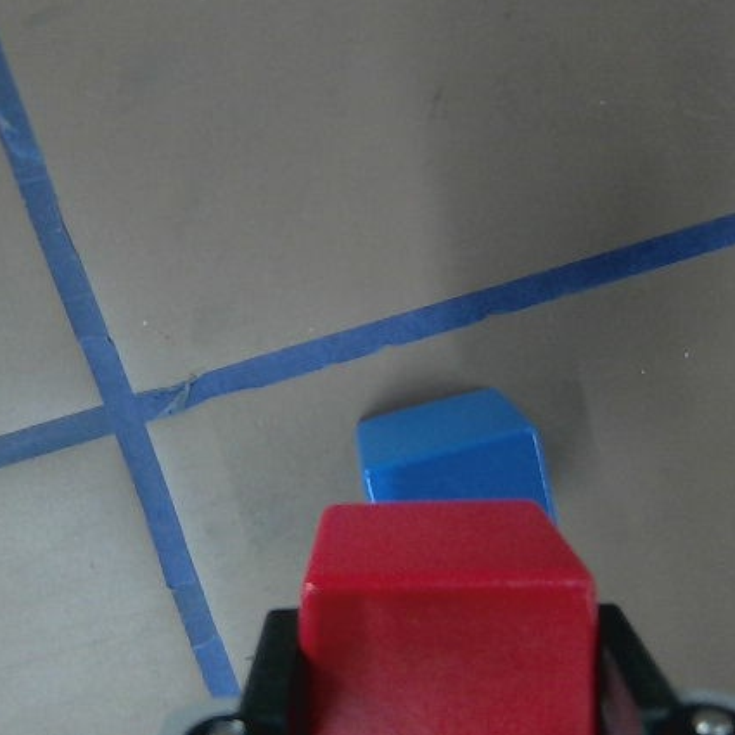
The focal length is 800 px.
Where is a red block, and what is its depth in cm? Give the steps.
Location: (450, 626)
Edge pixels: (300, 637), (594, 637)
Size in the image = 594 - 300 = 294 px
True size ≈ 4.9 cm
Depth = focal length × true size / size in the image = 800 × 4.9 / 294 = 13.3 cm
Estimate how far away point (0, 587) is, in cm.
26.5
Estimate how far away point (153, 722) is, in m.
0.278
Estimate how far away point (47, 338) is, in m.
0.251
